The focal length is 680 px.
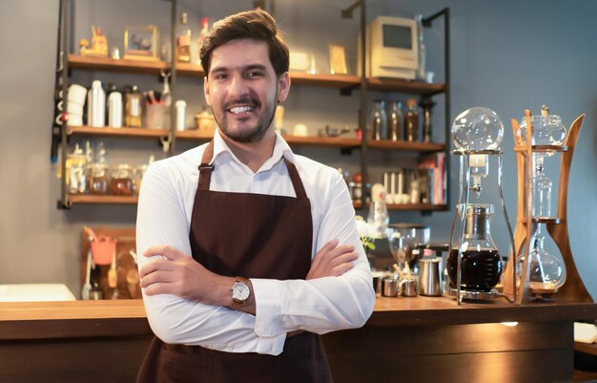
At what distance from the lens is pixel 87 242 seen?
4602mm

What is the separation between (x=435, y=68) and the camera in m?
5.64

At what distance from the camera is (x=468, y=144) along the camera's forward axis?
2.25 metres

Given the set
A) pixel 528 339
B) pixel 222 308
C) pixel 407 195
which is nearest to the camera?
pixel 222 308

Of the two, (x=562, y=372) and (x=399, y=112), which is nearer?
(x=562, y=372)

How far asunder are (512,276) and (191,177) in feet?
3.99

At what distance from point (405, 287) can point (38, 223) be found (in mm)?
3073

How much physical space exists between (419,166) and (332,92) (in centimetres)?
94

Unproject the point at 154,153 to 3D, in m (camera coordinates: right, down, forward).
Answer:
(-1.02, -0.27, 4.82)

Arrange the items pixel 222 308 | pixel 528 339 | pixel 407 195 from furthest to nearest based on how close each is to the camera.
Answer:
1. pixel 407 195
2. pixel 528 339
3. pixel 222 308

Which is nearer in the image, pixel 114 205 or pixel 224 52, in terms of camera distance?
pixel 224 52

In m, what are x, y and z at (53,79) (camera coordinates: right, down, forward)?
(-1.67, -0.76, 4.64)

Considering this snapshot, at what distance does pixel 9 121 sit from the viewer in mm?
4559

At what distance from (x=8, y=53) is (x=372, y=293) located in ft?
12.5

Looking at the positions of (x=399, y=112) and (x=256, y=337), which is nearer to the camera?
(x=256, y=337)

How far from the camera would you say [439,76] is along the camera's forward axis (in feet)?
18.5

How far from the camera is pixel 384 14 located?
5.44 metres

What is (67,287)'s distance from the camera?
4531 mm

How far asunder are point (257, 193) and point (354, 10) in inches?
157

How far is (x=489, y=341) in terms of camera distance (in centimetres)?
224

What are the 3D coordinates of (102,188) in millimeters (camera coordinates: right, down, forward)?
(-1286, -19, 4457)

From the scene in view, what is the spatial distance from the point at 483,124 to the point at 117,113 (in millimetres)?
2937

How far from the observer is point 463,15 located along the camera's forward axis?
571 centimetres
